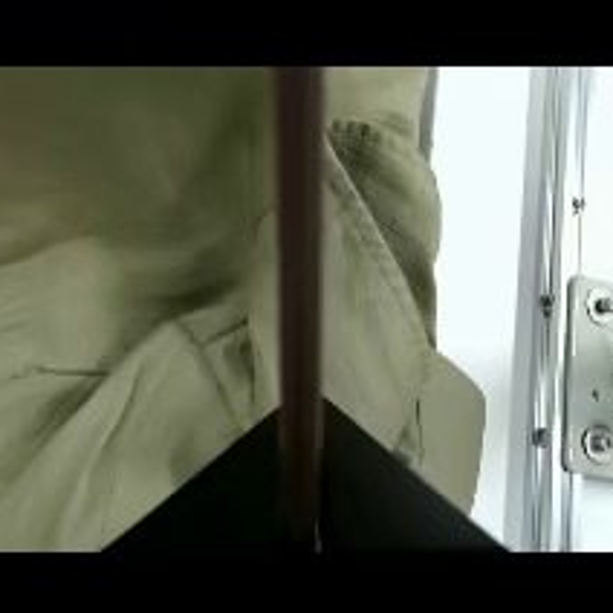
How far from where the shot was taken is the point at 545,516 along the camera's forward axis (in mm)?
338

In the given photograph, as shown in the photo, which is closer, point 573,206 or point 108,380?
point 108,380

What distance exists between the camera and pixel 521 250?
0.37m

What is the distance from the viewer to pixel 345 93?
31.3 centimetres

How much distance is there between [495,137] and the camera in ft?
1.22

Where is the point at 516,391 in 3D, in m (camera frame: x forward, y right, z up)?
(0.350, 0.105, -0.043)

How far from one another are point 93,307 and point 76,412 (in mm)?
42

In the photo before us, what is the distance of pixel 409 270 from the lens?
304 mm

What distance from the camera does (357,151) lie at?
298mm

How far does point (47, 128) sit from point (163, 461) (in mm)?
127

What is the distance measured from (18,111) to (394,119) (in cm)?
15.8

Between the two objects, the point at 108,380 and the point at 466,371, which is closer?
the point at 108,380

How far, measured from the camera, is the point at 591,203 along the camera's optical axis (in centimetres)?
38.0

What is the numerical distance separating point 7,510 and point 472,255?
9.56 inches

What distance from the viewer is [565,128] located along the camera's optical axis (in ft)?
1.27

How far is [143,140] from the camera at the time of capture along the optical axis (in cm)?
26.3

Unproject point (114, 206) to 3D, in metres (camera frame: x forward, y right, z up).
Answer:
(0.266, -0.074, 0.038)

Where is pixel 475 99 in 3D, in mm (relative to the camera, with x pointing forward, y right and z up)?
(371, 89, 109)

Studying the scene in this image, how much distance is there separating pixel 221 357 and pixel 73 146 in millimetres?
95

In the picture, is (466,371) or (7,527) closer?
(7,527)

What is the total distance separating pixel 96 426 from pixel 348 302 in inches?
3.84
